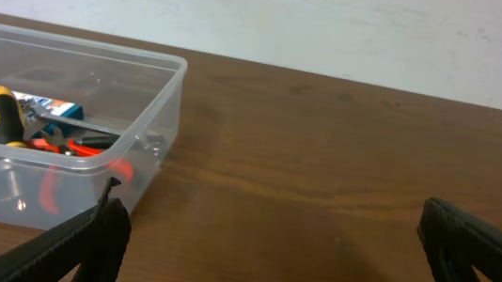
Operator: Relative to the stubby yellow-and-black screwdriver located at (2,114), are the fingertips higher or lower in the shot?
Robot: lower
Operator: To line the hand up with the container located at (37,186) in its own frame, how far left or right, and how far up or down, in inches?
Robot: left 6.4in, down 2.5in
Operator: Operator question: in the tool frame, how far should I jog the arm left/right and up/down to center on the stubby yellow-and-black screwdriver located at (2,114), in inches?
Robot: left 9.4in, down 1.6in
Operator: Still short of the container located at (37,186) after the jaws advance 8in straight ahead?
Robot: no
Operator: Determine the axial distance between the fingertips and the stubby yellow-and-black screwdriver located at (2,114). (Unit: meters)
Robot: around 0.168m
